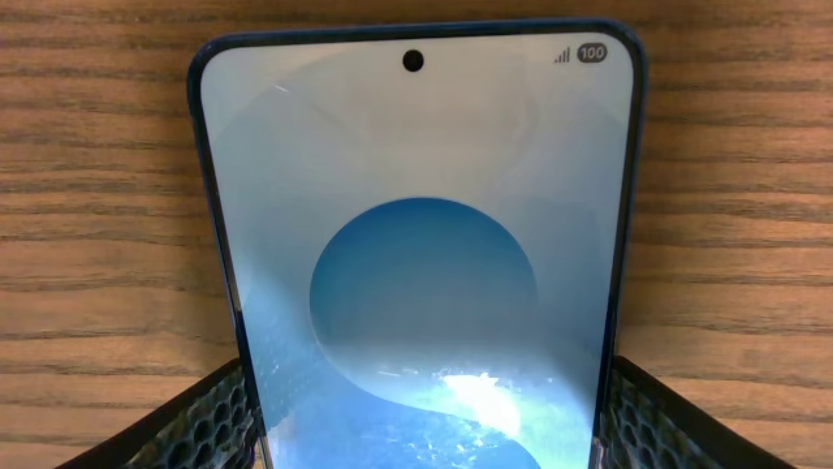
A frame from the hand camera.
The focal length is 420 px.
What lateral and vertical jog brings the TCP onto the line toward the phone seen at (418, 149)? Roughly is fine. Write numbers in words.

One millimetre right, then fifty-four millimetres up.

What is the depth value of the phone? Roughly is fine. Write numbers in words.

Seventy-two millimetres.

